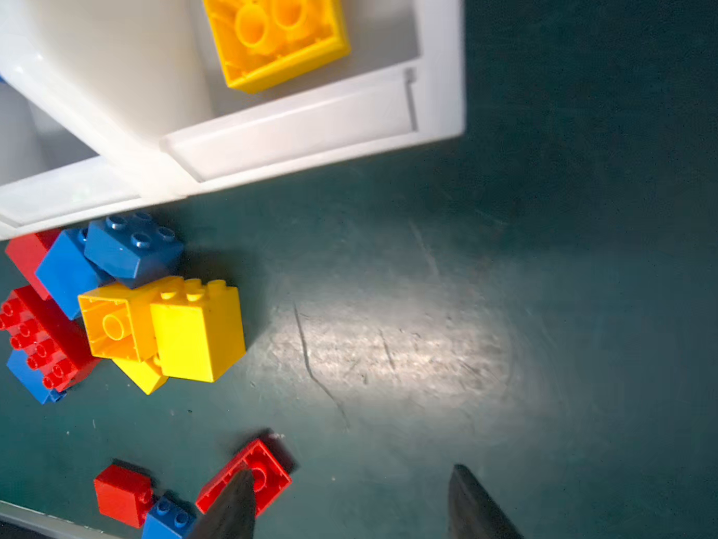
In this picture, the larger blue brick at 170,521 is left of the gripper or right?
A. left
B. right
A
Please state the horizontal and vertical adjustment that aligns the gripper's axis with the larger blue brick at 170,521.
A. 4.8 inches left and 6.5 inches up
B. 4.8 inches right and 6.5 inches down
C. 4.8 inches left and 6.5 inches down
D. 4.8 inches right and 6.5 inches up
C
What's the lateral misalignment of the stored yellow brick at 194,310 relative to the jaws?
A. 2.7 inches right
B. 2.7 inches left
B
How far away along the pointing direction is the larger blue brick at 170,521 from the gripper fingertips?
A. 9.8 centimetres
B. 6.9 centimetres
A
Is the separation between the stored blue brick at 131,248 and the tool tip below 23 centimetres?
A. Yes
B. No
A
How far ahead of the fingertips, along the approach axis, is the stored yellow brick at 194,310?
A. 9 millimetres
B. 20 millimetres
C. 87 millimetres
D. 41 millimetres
C
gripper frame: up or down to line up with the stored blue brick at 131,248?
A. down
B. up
B
